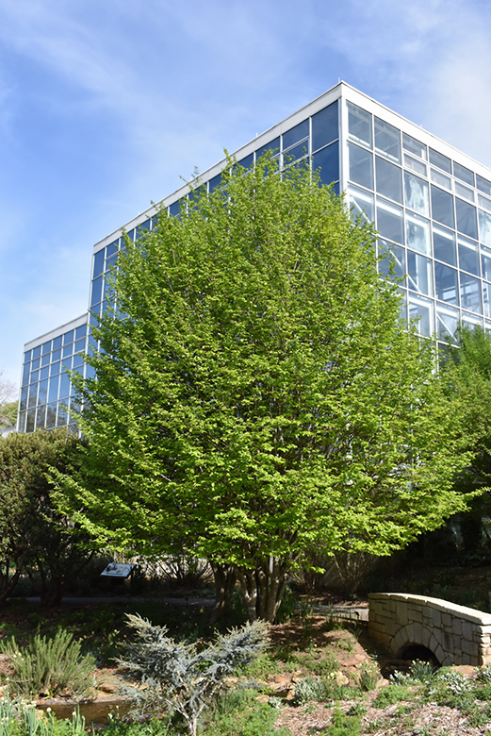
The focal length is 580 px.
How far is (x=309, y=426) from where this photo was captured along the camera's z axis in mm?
10890

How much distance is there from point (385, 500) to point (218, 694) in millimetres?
4943

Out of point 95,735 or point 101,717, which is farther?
point 101,717

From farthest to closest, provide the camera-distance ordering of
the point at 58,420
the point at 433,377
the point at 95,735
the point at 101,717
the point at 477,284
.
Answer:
the point at 58,420, the point at 477,284, the point at 433,377, the point at 101,717, the point at 95,735

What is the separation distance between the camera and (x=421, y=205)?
21.6 meters

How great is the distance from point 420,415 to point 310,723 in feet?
19.0

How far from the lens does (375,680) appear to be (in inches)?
330

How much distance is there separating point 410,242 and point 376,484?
12256 millimetres

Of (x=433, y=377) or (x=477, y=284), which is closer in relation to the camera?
(x=433, y=377)

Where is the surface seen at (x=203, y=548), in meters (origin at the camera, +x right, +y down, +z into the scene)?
(-0.71, 3.03, 9.70)

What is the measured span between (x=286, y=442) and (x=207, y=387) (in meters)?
1.98

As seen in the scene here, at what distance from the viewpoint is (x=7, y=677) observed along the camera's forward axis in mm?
8704

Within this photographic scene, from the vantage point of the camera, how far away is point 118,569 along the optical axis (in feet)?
59.0

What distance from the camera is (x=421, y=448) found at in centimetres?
1104

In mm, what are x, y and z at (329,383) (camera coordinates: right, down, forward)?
(1548, 286, 10645)

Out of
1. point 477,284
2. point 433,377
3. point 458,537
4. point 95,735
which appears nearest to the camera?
point 95,735

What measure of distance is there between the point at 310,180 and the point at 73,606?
40.8ft

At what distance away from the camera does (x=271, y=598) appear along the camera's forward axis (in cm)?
1151

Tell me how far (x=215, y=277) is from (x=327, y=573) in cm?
1071

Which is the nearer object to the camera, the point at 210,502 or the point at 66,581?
the point at 210,502

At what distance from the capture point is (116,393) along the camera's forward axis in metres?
12.3

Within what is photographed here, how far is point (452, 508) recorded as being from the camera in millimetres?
11674

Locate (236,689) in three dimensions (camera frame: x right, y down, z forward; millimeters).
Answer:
(-126, 4282, 7711)
